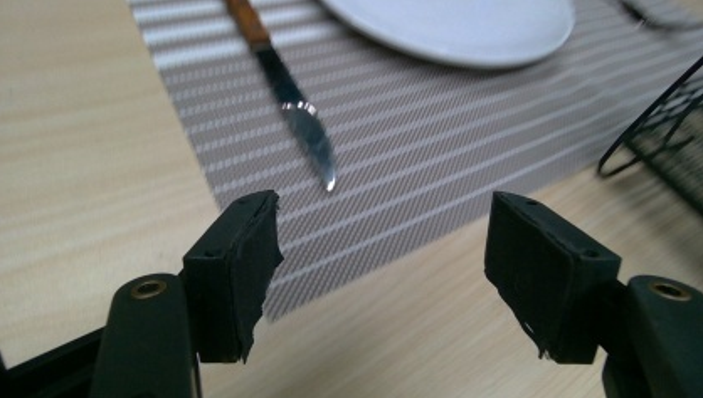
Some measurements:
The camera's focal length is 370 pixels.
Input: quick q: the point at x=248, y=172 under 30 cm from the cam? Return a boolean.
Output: true
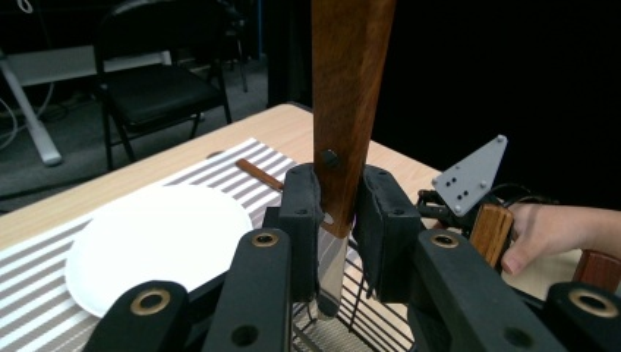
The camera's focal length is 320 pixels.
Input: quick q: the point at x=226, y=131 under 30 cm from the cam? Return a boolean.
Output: false
